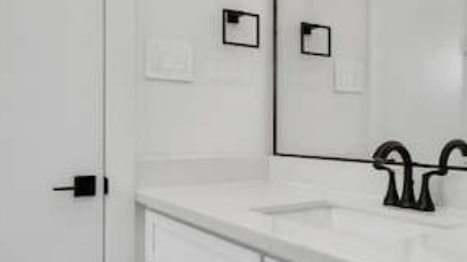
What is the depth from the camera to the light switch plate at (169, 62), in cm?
153.6
